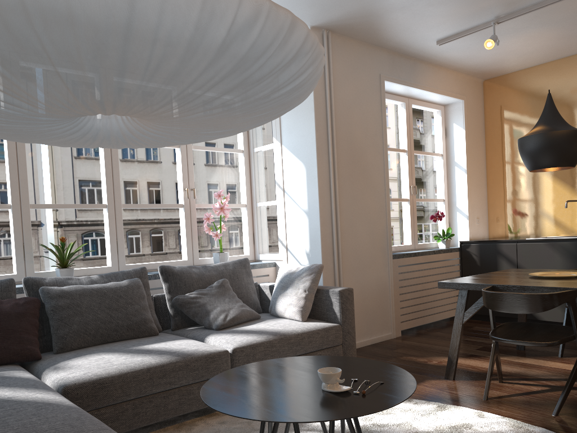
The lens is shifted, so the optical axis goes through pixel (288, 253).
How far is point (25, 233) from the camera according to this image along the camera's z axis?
143 inches

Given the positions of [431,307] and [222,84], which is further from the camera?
[431,307]

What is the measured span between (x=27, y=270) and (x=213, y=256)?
59.7 inches

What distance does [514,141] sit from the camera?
5772mm

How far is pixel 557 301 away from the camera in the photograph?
272 centimetres

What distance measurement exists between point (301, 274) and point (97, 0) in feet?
9.31

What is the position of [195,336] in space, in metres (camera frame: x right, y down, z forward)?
(-0.63, 0.56, 3.34)

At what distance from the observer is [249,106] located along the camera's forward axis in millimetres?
1571

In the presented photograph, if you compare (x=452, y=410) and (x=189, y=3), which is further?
(x=452, y=410)

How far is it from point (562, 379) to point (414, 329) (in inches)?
76.9

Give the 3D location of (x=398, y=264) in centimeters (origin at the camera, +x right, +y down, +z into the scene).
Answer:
(109, 11, 492)

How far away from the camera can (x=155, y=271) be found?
425 cm

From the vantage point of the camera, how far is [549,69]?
17.8ft

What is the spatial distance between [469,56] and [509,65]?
2.24 feet

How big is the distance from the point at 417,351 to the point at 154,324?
2261mm

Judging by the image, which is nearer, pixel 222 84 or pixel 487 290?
pixel 222 84

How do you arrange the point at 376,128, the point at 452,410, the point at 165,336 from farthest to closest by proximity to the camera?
the point at 376,128 → the point at 165,336 → the point at 452,410

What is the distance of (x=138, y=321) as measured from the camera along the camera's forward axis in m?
3.25

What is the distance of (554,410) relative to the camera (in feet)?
8.97

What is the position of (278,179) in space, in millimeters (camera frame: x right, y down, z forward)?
(-91, -692, 4603)

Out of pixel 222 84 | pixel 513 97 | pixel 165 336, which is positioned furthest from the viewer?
pixel 513 97

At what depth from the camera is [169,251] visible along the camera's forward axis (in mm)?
52167

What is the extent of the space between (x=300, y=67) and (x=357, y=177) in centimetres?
314
